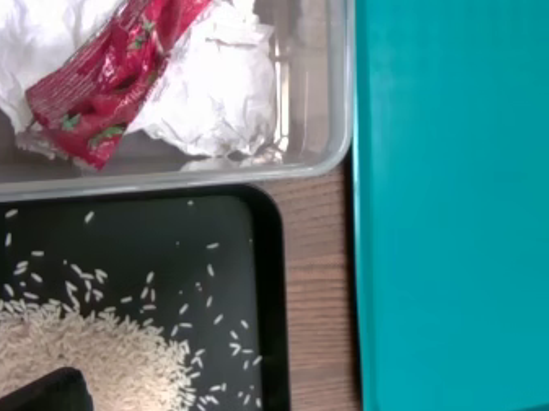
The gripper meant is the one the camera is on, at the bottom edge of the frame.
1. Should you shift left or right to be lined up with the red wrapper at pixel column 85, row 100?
Left
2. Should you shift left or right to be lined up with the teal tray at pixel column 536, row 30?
Right
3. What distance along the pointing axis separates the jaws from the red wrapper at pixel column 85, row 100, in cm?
16.6 cm
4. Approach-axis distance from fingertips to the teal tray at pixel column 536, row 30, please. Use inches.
12.6 in
